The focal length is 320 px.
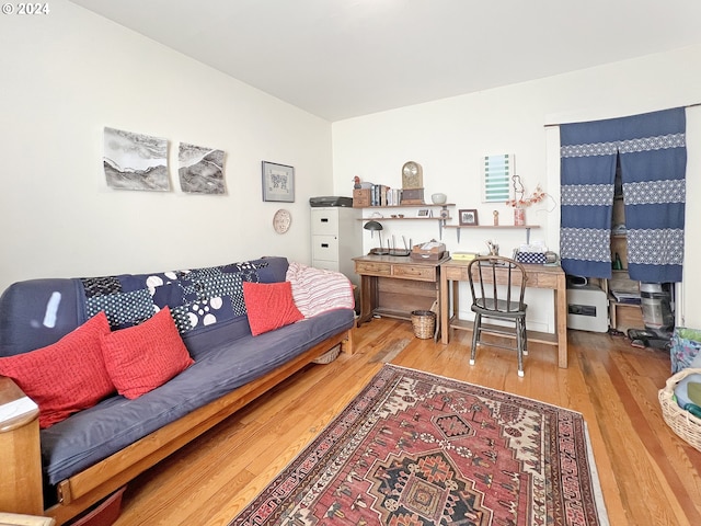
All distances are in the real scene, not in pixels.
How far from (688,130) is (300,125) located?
3.44 m

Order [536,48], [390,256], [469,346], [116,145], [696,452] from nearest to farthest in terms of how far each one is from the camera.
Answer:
[696,452] → [116,145] → [536,48] → [469,346] → [390,256]

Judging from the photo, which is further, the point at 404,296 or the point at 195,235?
the point at 404,296

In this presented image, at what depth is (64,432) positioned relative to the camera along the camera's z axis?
1.21 m

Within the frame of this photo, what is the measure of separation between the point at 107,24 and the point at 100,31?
0.08 meters

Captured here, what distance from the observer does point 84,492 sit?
45.9 inches

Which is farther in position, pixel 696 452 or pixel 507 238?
pixel 507 238

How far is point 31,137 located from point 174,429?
1735 millimetres

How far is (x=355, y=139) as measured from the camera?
4.00m

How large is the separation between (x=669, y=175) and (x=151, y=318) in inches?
155

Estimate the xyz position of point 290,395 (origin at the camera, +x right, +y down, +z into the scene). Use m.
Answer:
(-0.42, 0.92, 2.23)

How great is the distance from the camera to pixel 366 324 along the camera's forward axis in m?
3.64

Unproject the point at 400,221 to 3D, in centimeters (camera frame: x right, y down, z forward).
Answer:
(60, -49, 383)

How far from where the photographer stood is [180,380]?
64.8 inches

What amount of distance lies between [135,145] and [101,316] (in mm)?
1174

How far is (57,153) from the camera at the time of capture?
1.83 m

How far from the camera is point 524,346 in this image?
2840mm

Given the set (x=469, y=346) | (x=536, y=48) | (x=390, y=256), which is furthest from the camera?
(x=390, y=256)

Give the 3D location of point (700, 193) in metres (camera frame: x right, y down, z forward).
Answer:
(2.74, -0.54, 2.51)

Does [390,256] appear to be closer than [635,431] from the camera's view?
No

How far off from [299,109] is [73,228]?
8.24 feet

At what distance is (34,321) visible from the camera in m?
1.54

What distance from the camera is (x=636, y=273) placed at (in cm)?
276
